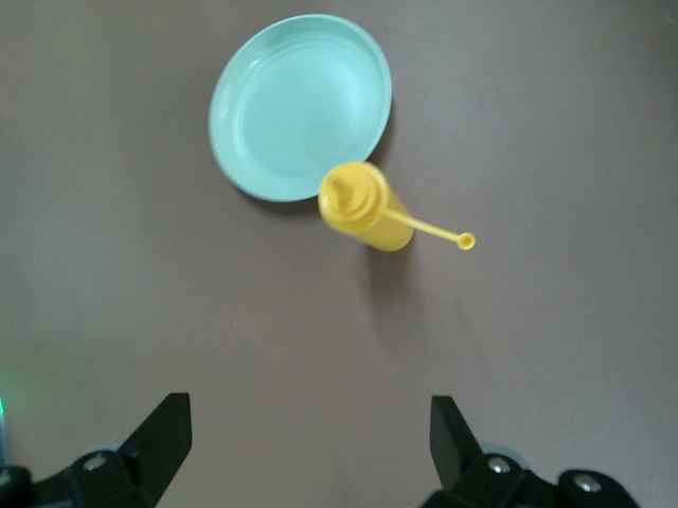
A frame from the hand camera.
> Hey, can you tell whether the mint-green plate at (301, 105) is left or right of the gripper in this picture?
left
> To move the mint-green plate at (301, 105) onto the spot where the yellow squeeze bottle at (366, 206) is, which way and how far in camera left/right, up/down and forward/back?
0.058 m right, then 0.131 m down, then 0.184 m back
